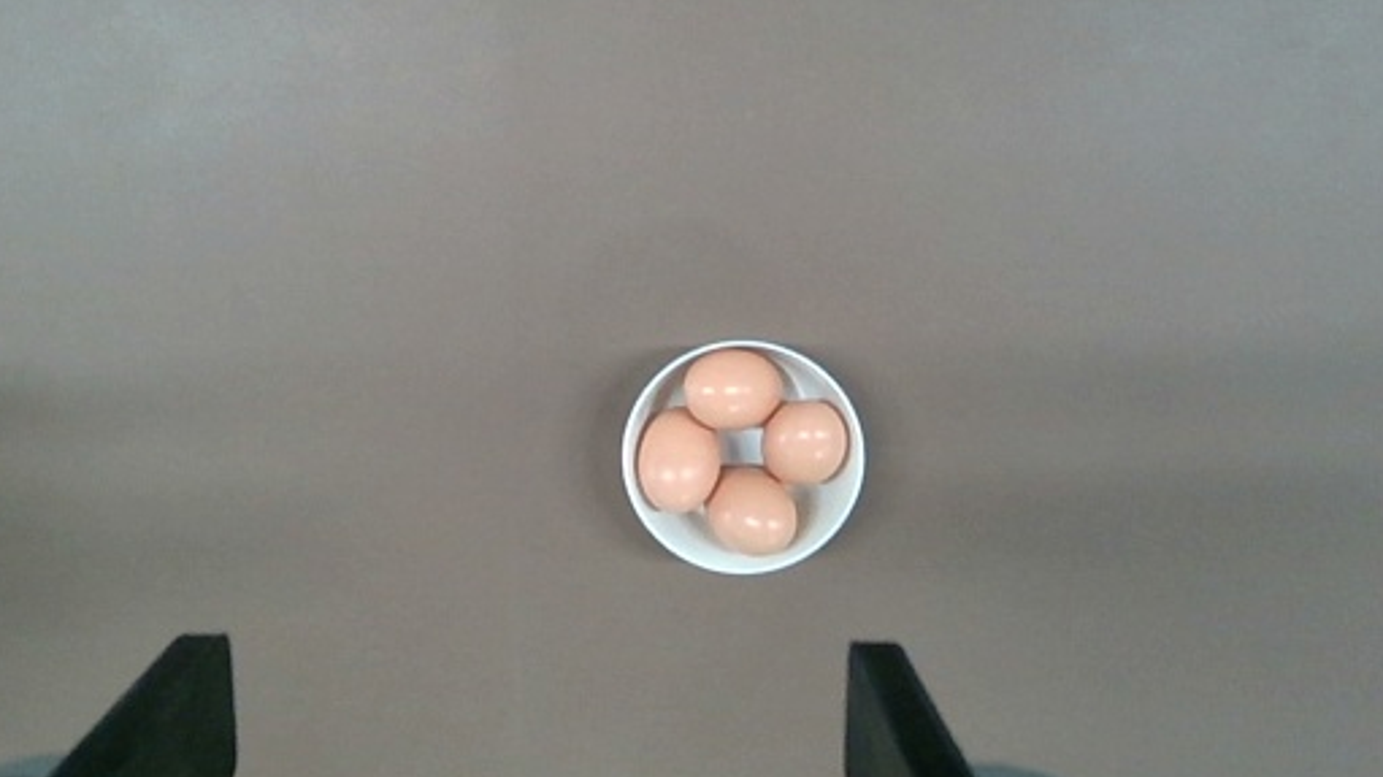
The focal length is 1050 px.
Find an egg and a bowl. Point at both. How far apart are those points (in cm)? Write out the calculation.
Egg: at (807, 439), depth: about 51.4 cm
Bowl: at (824, 507), depth: about 52.8 cm
Gap across the image: about 3.8 cm
Depth gap = 52.8 - 51.4 = 1.4 cm
Distance = sqrt(gap across the image^2 + depth gap^2) = sqrt(3.8^2 + 1.4^2) = 4.0 cm
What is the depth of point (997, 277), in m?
0.545
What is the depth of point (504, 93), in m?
0.549
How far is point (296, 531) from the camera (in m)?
0.589
